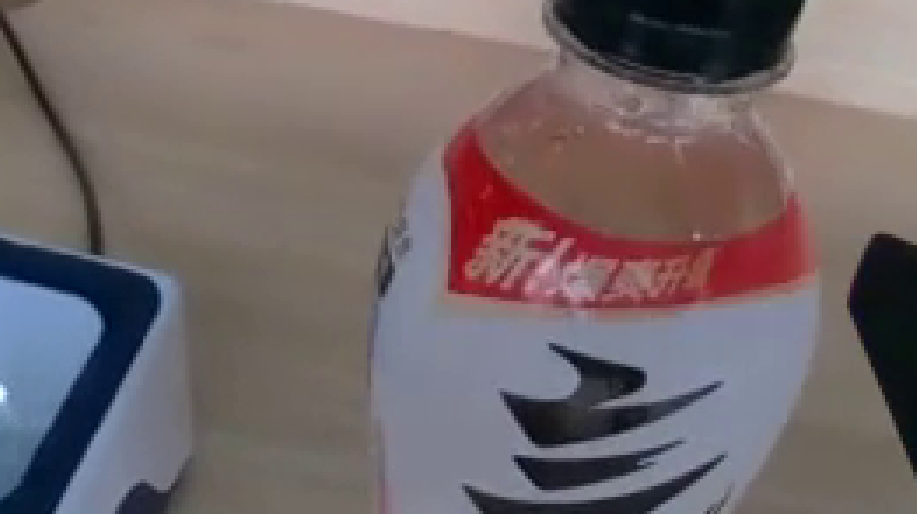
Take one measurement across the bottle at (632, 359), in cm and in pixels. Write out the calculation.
True size ≈ 5.8 cm
Edges: (374, 324), (801, 382)
Size in pixels = √((801 − 374)² + (382 − 324)²) = 431 px
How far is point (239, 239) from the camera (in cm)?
42.6
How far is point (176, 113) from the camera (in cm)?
48.8
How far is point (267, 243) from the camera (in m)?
0.42
